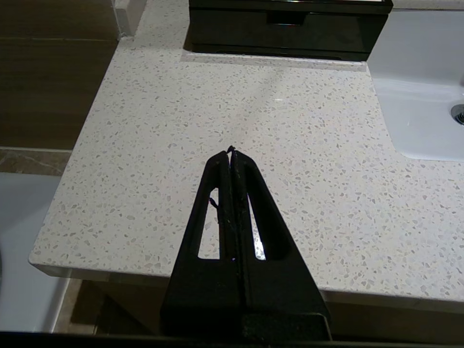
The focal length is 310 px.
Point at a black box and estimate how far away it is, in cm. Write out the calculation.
Location: (326, 29)
Endpoints: (189, 30), (381, 30)
Span in the image = 381 - 189 = 192 px
Real span ≈ 21.7 cm
Depth = focal length × real span / span in the image = 310 × 21.7 / 192 = 35.0 cm
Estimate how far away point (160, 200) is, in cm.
28.5
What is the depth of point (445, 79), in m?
0.539
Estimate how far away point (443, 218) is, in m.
0.262
